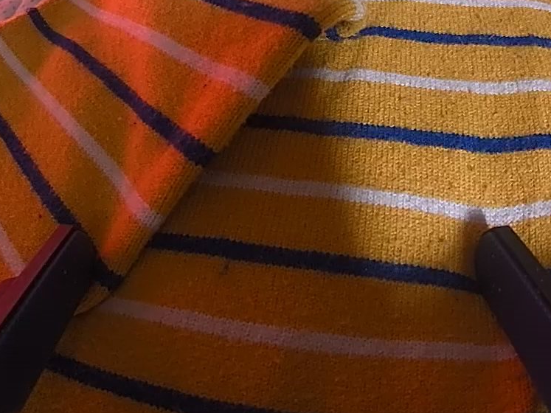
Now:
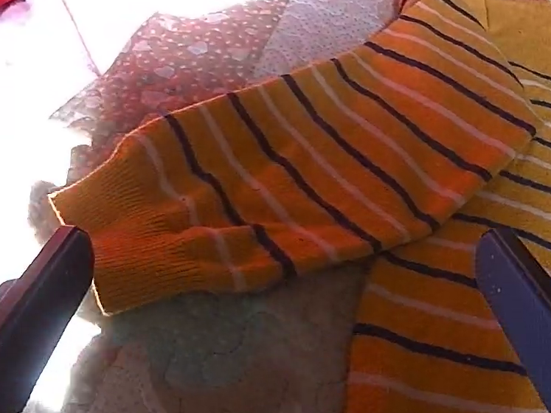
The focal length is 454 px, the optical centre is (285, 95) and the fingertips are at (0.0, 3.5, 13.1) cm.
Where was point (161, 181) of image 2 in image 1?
out of view
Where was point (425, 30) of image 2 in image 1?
out of view
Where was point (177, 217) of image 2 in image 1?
out of view
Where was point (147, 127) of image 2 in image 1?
out of view
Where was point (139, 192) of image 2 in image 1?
out of view
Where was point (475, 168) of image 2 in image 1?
[186, 131]
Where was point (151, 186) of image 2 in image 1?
out of view
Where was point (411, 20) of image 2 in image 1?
out of view
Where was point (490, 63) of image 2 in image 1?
out of view
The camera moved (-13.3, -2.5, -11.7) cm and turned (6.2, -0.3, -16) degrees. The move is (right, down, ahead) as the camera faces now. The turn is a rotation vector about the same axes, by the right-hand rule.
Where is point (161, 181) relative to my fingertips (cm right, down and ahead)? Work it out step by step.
Same point in image 1: out of view, so can't triangulate
Depth ~ 20.5 cm
Right of the camera ~ -5.8 cm
Down from the camera ~ 4.0 cm
From the fingertips = (right, down, depth) - fingertips = (-5.8, 4.0, 20.5) - (0.0, 3.5, 13.1) = (-5.8, 0.5, 7.4) cm
Is that point where the fingertips would close? no
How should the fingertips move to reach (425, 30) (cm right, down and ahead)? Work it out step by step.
Same point in image 1: out of view, so can't triangulate
Depth ~ 31.6 cm
Right of the camera ~ 10.2 cm
Down from the camera ~ -4.7 cm
From the fingertips = (right, down, depth) - fingertips = (10.2, -4.7, 31.6) - (0.0, 3.5, 13.1) = (10.2, -8.2, 18.5) cm
Is that point where the fingertips would close? no
